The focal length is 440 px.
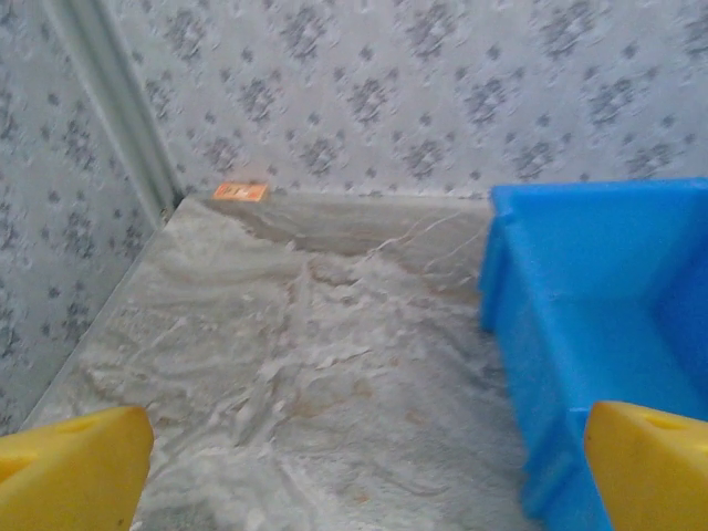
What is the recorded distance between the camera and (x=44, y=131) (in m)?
0.374

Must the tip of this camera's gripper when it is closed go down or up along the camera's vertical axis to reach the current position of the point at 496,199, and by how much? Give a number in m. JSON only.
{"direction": "up", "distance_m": 0.080}

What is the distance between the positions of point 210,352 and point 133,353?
0.214 ft

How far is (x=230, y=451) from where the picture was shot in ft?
0.957

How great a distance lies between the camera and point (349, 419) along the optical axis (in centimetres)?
30.4

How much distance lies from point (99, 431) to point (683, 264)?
37.4 cm

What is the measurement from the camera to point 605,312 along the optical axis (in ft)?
1.154

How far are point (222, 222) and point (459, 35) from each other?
29.8 centimetres

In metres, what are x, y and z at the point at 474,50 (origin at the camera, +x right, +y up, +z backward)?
(0.104, 0.196, -0.390)

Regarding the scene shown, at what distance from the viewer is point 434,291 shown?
0.384 meters

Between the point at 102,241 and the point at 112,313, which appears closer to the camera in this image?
the point at 112,313

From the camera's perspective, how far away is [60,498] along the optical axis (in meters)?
0.068

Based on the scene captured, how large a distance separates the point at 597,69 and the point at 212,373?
0.424 m

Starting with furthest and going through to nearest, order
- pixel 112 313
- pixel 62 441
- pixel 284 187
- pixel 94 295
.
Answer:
pixel 284 187 → pixel 94 295 → pixel 112 313 → pixel 62 441

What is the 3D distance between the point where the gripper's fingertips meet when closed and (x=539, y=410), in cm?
19.1

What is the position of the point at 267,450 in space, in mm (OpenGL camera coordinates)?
(-62, -124, -291)

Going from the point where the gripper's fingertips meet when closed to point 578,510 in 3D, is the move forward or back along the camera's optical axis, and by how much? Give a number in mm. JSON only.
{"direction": "forward", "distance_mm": 105}

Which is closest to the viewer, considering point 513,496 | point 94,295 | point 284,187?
point 513,496

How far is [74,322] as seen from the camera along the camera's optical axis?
1.376ft

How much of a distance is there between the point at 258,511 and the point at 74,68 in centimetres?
41.6

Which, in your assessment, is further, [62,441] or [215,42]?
[215,42]

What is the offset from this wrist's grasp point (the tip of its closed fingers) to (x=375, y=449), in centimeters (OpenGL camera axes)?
(0.9, -8.7, -19.6)

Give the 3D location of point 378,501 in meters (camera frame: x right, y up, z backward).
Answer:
(0.012, -0.145, -0.266)

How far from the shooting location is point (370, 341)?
350mm

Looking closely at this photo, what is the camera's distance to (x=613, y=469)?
8.3 cm

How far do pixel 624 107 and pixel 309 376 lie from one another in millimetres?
382

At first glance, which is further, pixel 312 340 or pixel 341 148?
pixel 341 148
